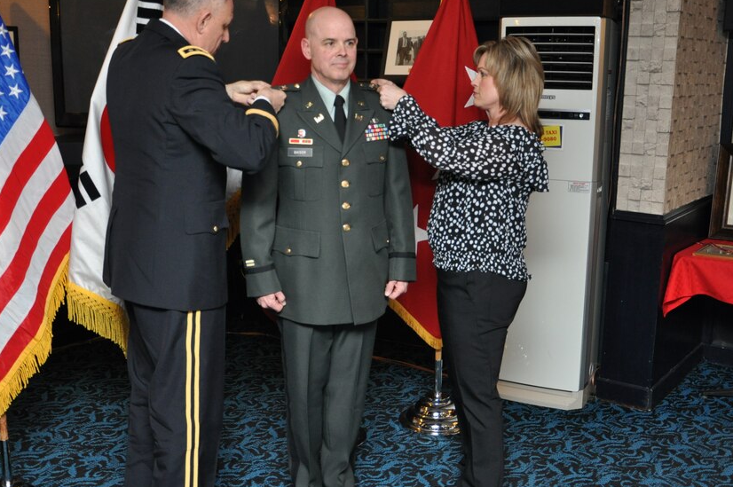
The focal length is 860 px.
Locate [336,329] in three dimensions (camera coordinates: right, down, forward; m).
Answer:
(-0.09, 0.27, 2.71)

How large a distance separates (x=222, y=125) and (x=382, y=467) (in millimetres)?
1547

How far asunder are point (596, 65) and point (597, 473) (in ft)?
5.09

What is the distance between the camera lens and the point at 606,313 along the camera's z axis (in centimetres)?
380

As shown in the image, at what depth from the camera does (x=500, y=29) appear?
3520 mm

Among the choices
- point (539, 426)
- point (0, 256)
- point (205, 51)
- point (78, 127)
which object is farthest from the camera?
point (78, 127)

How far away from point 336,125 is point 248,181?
32cm

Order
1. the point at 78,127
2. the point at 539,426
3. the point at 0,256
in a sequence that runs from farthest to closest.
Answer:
the point at 78,127 > the point at 539,426 > the point at 0,256

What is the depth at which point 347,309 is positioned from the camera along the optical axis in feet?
8.58

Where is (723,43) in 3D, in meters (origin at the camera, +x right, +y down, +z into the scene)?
(1.66, -0.93, 4.02)

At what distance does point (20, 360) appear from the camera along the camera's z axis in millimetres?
2827

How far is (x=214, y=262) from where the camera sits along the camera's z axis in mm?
2373

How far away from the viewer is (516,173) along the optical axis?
247cm

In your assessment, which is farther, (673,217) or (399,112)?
(673,217)

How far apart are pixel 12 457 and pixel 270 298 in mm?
1373

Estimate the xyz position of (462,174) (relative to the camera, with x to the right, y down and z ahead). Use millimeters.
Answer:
(273, -197, 2450)

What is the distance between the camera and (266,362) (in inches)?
168

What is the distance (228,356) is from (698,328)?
7.75ft

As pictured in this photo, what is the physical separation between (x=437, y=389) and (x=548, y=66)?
1388mm

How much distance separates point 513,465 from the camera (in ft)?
10.5

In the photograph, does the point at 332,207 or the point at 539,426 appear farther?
the point at 539,426

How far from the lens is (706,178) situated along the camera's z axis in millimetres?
4114
